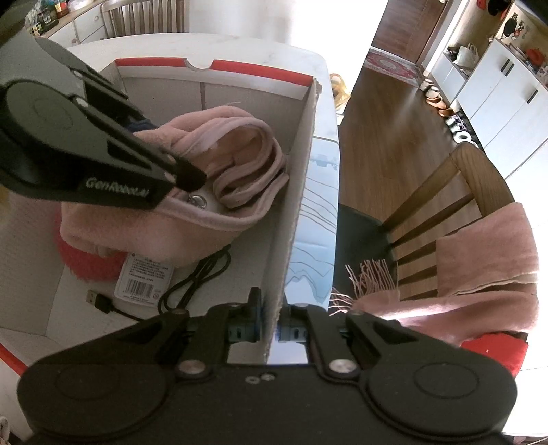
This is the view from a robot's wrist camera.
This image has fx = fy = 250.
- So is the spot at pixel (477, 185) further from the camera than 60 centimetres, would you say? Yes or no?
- No
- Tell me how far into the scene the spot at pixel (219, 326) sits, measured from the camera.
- 7.6 centimetres
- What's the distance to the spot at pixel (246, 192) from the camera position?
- 17.2 centimetres
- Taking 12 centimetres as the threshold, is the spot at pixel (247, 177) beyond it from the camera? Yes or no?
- Yes
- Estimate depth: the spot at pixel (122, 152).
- 8.2 centimetres
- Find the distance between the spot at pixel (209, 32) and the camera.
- 90.5 centimetres
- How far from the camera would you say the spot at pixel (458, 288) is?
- 33.7 centimetres
